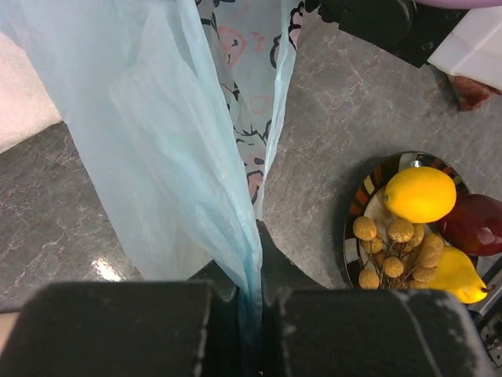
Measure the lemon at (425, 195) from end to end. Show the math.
True span ~ 8.1 cm
Edge pixels: (384, 195), (456, 195)
Apparent span = 456 - 384 = 72 px
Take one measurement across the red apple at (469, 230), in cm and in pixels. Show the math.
True span ~ 7.3 cm
Edge pixels: (469, 194), (469, 254)
Apparent span = 254 - 194 = 60 px
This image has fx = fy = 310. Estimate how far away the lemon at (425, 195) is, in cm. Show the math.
Depth = focal length * true span / apparent span = 310 * 8.1 / 72 = 34.9 cm
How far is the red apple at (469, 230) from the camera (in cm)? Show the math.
Depth = focal length * true span / apparent span = 310 * 7.3 / 60 = 37.7 cm
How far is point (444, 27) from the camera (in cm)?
15.7
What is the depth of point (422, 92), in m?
0.43
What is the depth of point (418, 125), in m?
0.42
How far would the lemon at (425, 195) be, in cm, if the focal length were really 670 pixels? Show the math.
Depth = focal length * true span / apparent span = 670 * 8.1 / 72 = 75.4 cm
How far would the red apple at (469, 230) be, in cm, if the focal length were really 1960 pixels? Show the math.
Depth = focal length * true span / apparent span = 1960 * 7.3 / 60 = 238.5 cm
